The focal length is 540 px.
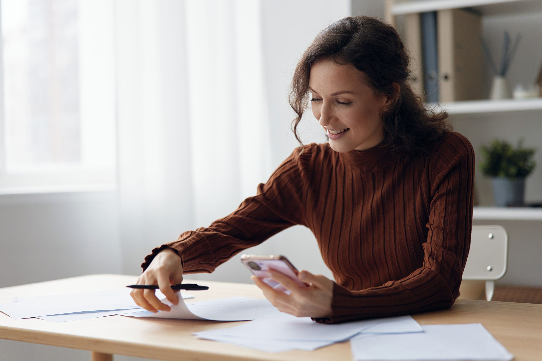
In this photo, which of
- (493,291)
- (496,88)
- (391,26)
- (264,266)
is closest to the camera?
(264,266)

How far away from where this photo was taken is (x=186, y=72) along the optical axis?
6.75 ft

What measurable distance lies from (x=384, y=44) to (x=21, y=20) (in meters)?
1.61

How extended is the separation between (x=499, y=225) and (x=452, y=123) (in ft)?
1.43

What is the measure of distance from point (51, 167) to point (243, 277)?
90 cm

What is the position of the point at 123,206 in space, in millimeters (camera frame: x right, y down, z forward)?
(-533, 94, 1940)

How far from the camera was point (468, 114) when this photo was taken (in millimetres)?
2090

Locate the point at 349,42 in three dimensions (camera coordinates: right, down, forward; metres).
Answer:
(0.16, -0.28, 1.10)

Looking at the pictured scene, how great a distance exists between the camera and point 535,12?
2.00 metres

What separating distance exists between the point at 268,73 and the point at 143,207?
0.72m

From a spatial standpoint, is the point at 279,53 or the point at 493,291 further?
the point at 279,53

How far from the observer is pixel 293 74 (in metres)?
1.26

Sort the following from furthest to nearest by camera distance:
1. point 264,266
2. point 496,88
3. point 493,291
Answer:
point 496,88, point 493,291, point 264,266

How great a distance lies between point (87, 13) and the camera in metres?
2.27

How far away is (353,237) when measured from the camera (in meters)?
1.20

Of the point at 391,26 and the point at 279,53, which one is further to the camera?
the point at 279,53

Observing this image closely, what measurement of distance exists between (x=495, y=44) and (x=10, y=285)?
6.32ft

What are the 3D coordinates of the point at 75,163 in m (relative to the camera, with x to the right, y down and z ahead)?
(-0.83, -0.07, 2.27)

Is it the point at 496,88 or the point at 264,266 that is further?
the point at 496,88

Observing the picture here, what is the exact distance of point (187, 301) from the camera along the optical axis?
1.10 m

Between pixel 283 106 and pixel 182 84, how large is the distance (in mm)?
405

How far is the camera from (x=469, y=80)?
6.63 feet

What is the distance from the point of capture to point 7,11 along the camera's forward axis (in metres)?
2.06
